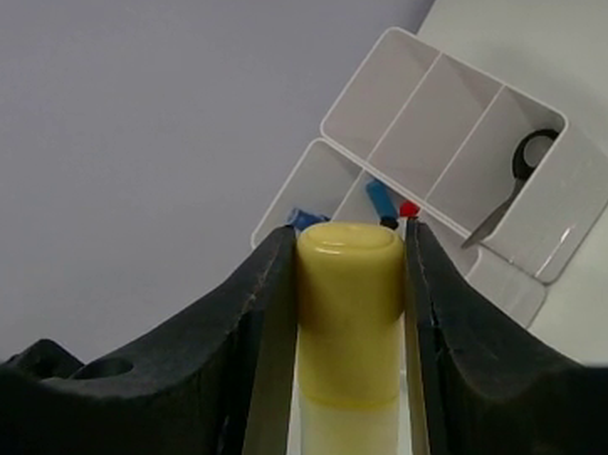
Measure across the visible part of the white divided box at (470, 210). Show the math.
True span ~ 19.0 cm
Edge pixels: (321, 133), (567, 260)
Span in the image = sqrt((567 - 321)**2 + (260 - 133)**2) = 277 px
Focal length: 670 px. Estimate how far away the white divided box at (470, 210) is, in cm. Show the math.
Depth = focal length * true span / span in the image = 670 * 19.0 / 277 = 46.0 cm
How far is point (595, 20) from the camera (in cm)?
52.1
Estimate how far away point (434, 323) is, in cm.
9.1
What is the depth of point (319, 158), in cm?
48.3
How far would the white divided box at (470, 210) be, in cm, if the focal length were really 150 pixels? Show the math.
Depth = focal length * true span / span in the image = 150 * 19.0 / 277 = 10.3 cm
